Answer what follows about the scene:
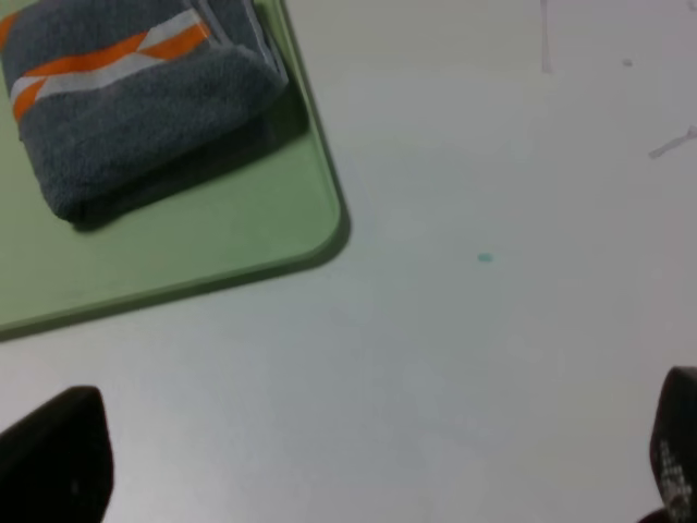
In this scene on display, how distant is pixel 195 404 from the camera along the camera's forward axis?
0.374 metres

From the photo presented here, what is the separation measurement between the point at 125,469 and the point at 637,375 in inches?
11.17

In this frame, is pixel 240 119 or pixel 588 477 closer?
pixel 588 477

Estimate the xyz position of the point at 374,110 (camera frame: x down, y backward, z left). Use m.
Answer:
(-0.106, -0.479, -0.019)

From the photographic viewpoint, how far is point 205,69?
436 mm

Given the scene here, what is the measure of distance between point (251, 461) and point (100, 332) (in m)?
0.124

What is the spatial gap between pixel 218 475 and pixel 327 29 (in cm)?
34.5

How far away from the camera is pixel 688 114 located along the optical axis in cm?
46.1

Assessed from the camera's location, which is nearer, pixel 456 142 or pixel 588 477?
pixel 588 477

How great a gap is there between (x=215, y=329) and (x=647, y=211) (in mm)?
280

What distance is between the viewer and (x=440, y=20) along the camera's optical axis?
1.716 ft

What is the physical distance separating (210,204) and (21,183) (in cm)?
13.5

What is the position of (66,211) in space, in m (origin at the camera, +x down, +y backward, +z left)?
(-0.029, -0.424, 0.178)

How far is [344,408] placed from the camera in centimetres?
36.9

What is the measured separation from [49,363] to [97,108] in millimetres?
169

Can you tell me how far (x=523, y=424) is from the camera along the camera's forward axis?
0.359 metres

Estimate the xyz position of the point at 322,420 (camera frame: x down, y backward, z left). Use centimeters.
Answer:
(8.9, -36.6, 1.3)

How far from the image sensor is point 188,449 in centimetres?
36.1

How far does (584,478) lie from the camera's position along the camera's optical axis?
34.4cm

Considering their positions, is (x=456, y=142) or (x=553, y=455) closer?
(x=553, y=455)

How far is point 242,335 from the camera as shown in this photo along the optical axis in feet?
1.295
